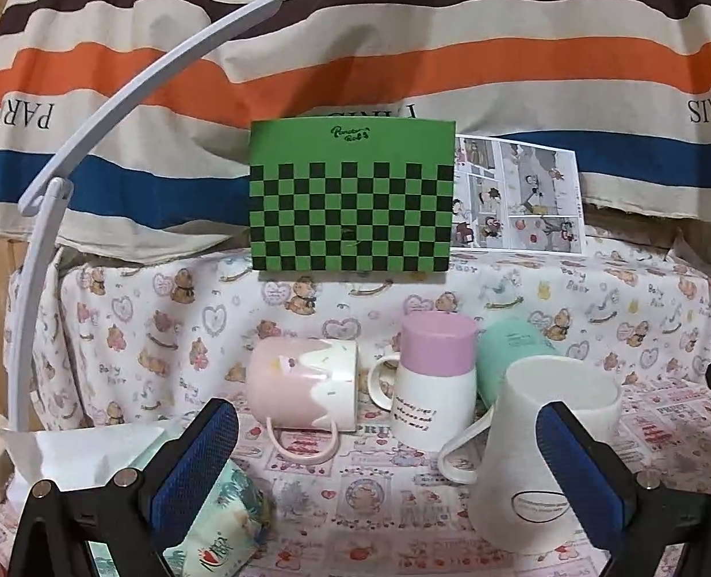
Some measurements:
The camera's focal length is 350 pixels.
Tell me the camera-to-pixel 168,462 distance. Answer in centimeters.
7.1 cm

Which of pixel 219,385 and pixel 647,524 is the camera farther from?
pixel 219,385

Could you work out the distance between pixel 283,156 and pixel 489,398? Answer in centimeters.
27.4 cm

